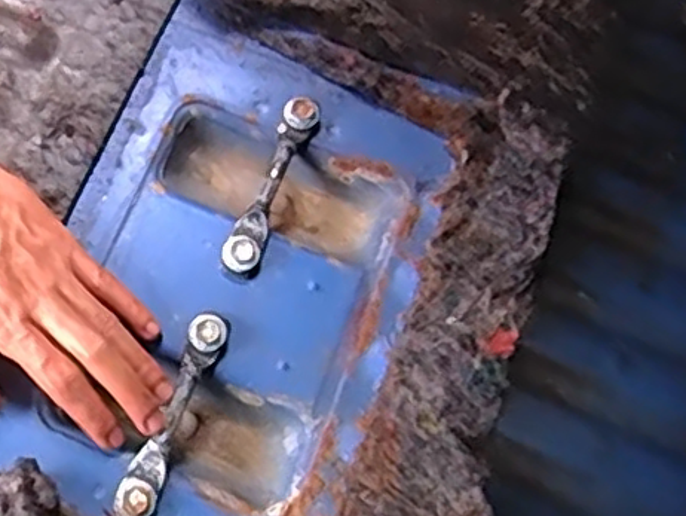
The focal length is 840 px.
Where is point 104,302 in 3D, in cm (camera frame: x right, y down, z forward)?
(-13.6, 2.6, 46.6)

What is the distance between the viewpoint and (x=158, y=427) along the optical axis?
0.461 m

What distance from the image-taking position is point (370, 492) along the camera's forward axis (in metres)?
0.478

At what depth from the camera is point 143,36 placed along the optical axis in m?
0.530

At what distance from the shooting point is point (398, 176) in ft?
1.754

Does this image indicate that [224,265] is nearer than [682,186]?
Yes

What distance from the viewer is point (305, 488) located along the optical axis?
18.89 inches

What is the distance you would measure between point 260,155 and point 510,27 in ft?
0.597

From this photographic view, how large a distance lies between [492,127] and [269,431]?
229mm

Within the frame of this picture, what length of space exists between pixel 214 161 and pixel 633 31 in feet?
0.927

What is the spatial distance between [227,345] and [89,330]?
8.4cm

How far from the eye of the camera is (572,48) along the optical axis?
564 millimetres

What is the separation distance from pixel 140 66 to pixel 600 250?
30.4cm

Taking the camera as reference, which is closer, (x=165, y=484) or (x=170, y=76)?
(x=165, y=484)

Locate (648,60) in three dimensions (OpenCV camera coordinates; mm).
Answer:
(191, -127, 571)

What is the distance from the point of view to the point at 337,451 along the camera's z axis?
1.593 feet

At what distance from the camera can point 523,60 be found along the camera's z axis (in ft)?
1.827

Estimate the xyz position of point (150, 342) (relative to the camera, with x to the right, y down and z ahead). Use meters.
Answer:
(-0.112, 0.050, 0.482)

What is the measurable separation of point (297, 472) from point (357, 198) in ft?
0.567

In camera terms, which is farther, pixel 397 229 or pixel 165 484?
pixel 397 229

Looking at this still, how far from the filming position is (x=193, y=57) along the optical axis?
1.757 ft
